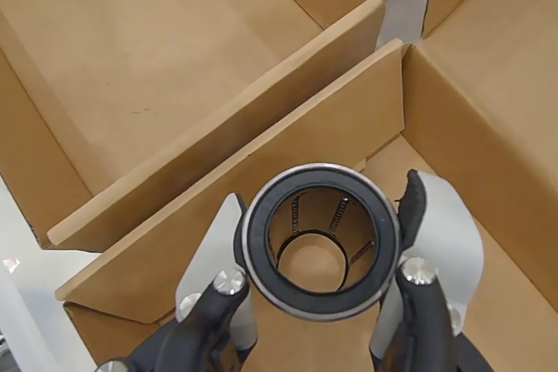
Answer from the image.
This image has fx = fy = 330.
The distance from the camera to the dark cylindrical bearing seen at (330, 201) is 12cm.
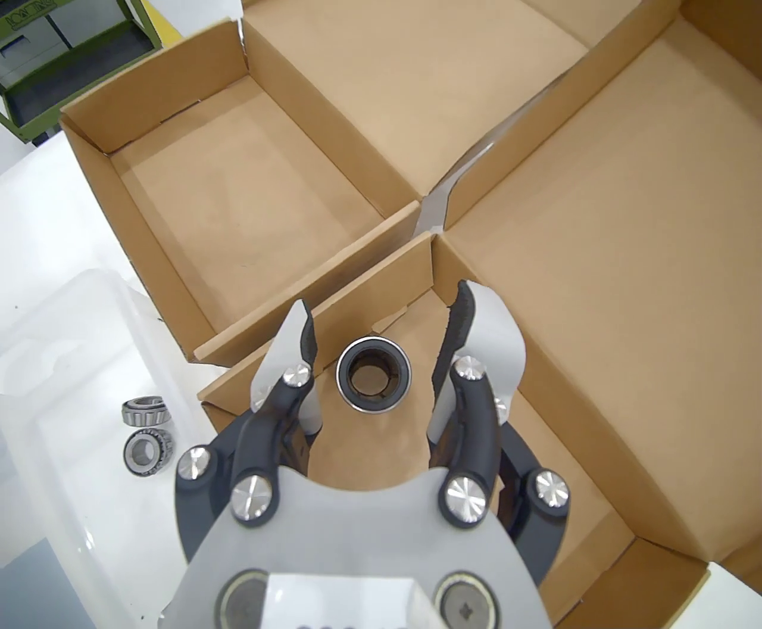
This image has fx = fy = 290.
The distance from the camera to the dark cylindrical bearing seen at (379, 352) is 20cm.
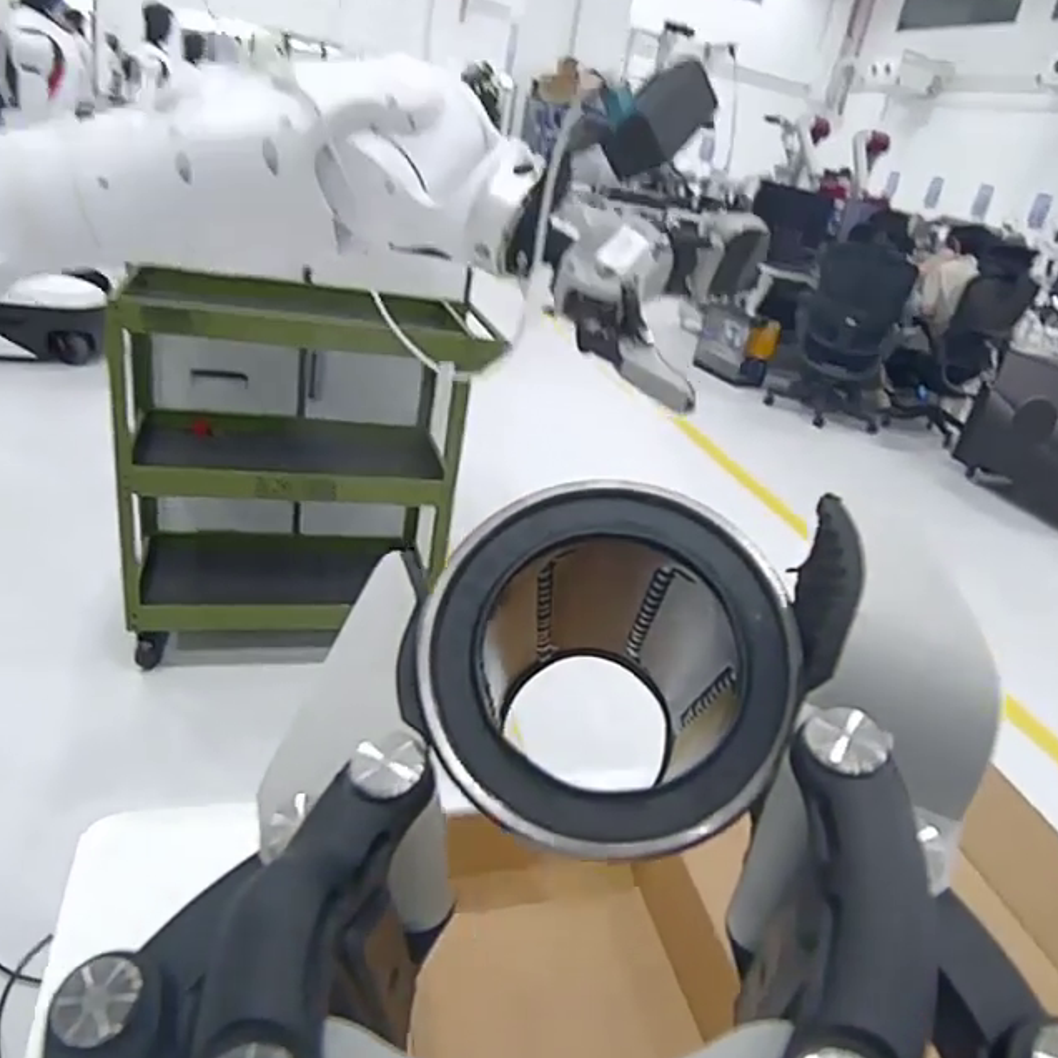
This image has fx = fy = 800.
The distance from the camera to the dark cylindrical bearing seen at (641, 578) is 11cm.
